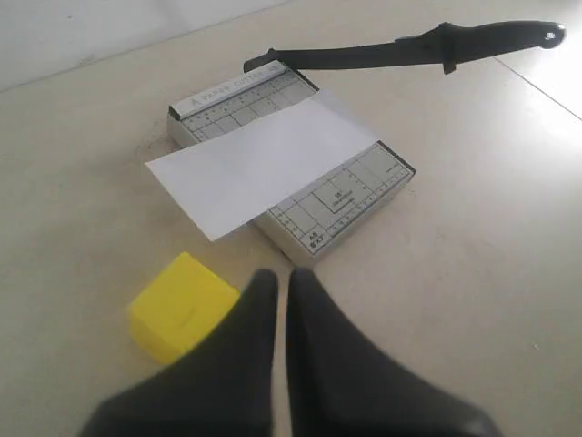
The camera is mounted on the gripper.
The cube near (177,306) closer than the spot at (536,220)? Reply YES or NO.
YES

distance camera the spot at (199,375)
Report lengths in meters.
The depth is 0.066 meters.

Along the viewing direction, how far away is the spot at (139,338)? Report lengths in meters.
Maybe 0.360 meters.

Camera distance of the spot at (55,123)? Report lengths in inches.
Approximately 19.7 inches.

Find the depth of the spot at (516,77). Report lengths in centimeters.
Maybe 75.8 centimeters.

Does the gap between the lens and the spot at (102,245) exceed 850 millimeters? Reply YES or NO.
NO

